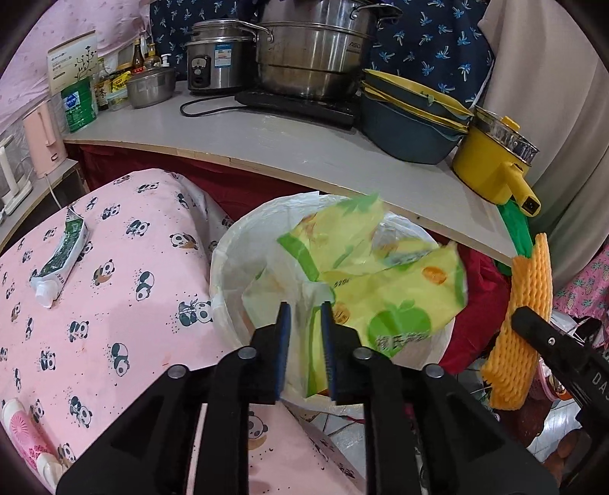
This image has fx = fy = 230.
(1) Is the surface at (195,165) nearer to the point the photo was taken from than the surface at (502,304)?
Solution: Yes
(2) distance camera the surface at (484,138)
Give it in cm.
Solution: 31.2 cm
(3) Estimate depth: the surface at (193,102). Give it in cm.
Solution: 50.7 cm
